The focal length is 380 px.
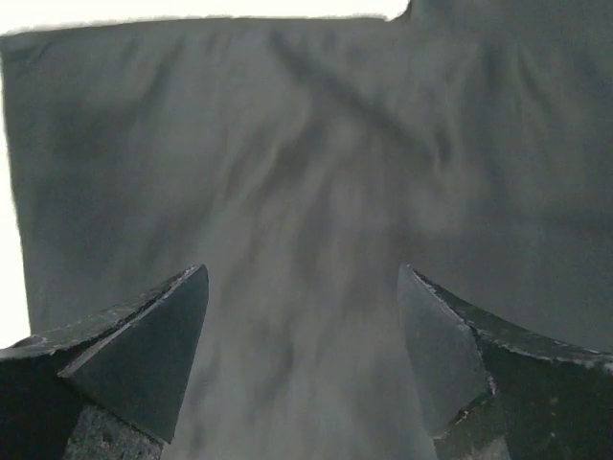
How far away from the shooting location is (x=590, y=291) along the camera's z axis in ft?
0.720

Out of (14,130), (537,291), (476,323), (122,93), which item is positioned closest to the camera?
(476,323)

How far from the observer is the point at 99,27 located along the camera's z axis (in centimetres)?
30.6

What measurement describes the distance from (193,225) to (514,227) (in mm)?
237

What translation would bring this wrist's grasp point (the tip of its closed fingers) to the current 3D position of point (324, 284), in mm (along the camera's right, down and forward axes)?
(13, 23, 130)

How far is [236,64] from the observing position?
270mm

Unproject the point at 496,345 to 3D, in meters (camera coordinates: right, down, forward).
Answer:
(0.035, 0.022, 0.072)

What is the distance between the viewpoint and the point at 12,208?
15.33 inches

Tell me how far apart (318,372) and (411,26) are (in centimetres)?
25.2

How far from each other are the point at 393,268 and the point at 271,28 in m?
0.185

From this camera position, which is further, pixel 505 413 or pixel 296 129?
pixel 296 129

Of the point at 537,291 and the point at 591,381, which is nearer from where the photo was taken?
the point at 591,381

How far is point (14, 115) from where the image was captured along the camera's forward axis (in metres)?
0.361

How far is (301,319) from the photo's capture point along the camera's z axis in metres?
0.292

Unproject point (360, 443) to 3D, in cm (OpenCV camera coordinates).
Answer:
(3.7, 17.0, 29.5)

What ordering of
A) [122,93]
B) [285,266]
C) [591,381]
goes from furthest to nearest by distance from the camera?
[122,93], [285,266], [591,381]

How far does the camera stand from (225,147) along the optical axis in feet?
0.939

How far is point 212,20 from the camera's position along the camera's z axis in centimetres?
27.0

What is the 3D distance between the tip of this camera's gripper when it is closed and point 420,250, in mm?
126

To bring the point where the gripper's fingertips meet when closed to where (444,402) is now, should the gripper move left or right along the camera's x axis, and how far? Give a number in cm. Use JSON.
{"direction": "right", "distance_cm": 3.8}

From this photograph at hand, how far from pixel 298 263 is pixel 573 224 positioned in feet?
0.584

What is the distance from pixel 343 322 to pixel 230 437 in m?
0.169

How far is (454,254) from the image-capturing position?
243mm

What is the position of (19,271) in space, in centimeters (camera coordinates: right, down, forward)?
(-32.2, 4.7, 40.6)

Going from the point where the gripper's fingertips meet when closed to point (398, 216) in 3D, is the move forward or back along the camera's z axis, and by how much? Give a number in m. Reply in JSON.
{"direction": "forward", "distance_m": 0.101}

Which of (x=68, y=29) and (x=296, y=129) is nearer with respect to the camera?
(x=296, y=129)

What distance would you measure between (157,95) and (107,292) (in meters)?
0.196
